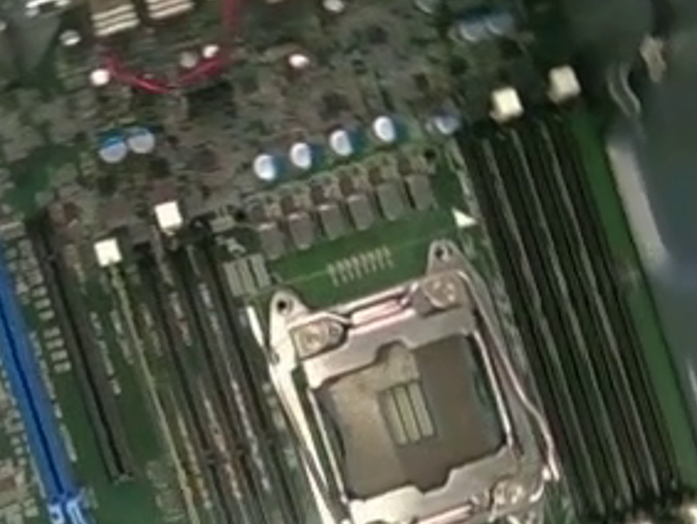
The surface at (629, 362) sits 346 mm from the camera.
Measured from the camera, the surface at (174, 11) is 306 mm away.
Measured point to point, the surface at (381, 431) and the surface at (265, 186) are 90 mm apart.
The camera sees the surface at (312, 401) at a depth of 319 mm.
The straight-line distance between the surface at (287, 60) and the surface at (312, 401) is 113 mm.
